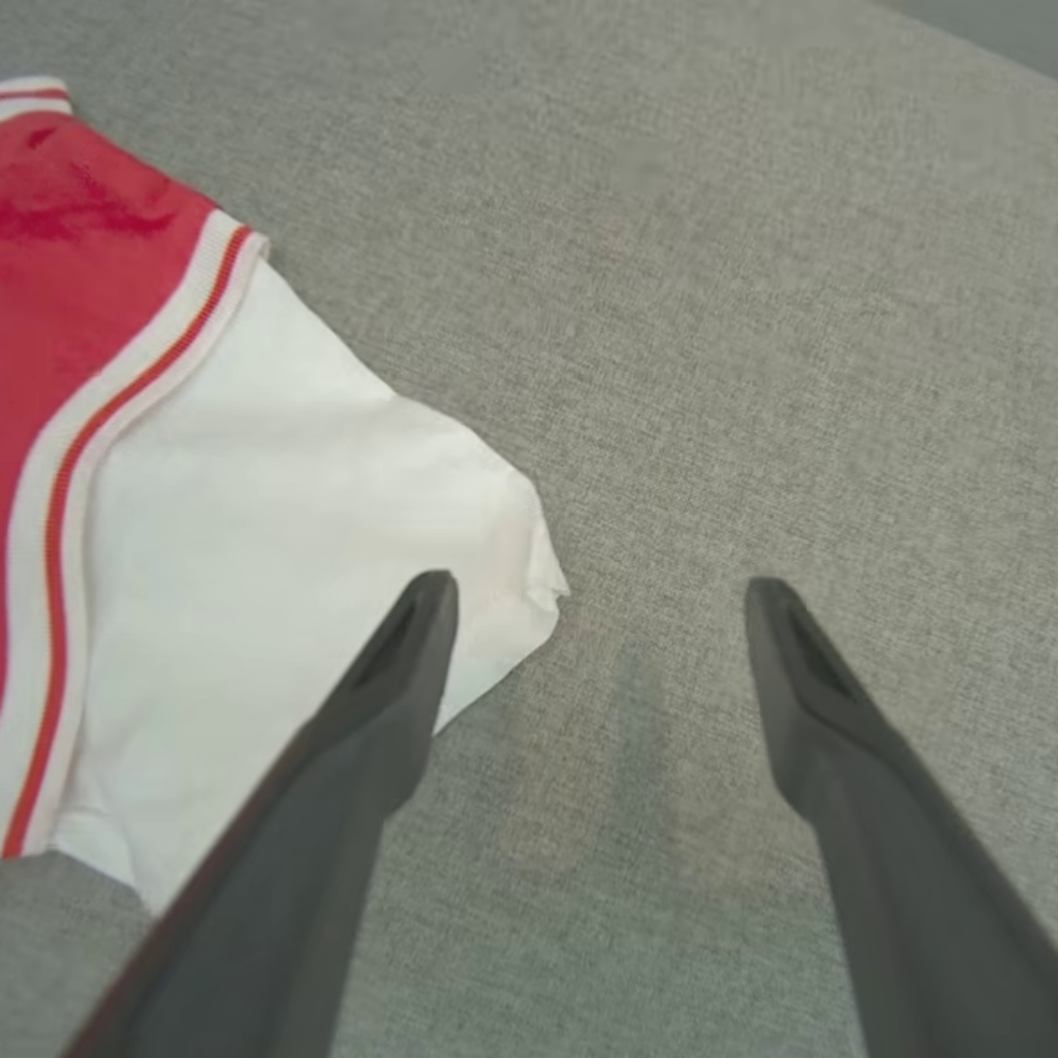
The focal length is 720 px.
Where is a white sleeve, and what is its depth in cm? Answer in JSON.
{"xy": [294, 487], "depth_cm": 17.3}
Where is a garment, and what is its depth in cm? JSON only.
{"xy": [52, 512], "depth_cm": 16.8}
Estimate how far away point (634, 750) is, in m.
0.17
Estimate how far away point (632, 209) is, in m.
0.20
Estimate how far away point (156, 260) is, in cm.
18.0
